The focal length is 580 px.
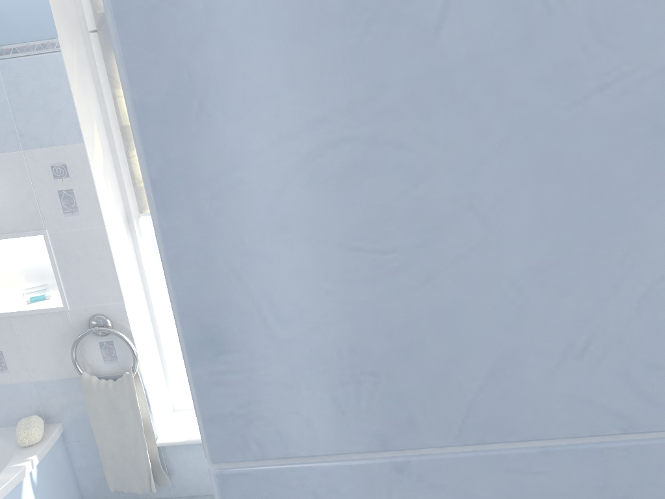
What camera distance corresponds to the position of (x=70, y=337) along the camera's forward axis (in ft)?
8.13

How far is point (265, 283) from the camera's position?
219mm

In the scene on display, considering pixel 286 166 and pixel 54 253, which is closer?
pixel 286 166

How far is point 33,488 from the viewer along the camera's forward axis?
2383mm

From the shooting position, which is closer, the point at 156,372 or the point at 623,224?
the point at 623,224

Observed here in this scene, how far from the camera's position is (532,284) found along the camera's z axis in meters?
0.21

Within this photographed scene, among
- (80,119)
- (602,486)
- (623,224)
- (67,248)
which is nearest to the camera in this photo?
(623,224)

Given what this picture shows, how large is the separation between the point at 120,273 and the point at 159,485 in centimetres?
102

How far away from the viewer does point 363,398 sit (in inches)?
9.1

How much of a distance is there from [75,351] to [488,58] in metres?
2.58

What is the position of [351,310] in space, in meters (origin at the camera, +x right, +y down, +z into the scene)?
(0.01, 0.02, 0.22)

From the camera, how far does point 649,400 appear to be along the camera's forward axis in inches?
8.9

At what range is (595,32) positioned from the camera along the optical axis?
19 cm

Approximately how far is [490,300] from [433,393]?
0.04 meters

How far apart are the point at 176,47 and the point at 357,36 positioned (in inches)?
2.4

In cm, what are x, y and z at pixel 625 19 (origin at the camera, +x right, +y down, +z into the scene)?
(9, -7, 18)

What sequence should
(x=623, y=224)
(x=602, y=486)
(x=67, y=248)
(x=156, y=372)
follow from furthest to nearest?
1. (x=156, y=372)
2. (x=67, y=248)
3. (x=602, y=486)
4. (x=623, y=224)

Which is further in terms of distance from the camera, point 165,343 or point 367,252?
point 165,343

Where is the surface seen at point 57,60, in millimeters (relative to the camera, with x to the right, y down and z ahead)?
(-1015, -696, 2124)

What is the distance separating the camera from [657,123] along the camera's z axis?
0.19m

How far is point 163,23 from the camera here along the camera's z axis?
192 millimetres
